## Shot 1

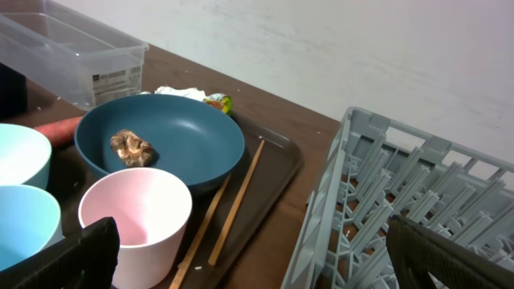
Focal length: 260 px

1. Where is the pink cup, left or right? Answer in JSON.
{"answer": "left"}
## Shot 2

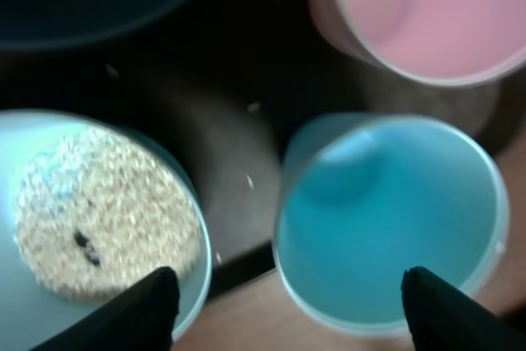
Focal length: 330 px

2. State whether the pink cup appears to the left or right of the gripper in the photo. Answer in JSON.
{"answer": "right"}
